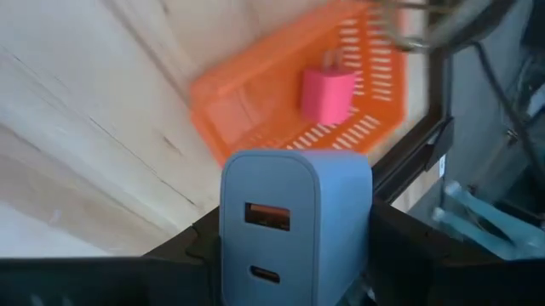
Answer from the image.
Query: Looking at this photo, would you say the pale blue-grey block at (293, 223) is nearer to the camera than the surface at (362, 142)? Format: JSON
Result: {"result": true}
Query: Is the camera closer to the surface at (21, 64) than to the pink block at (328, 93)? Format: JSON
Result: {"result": true}
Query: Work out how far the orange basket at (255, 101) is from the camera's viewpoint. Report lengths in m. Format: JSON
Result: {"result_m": 0.207}
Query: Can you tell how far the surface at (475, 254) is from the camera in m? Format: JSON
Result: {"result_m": 0.061}
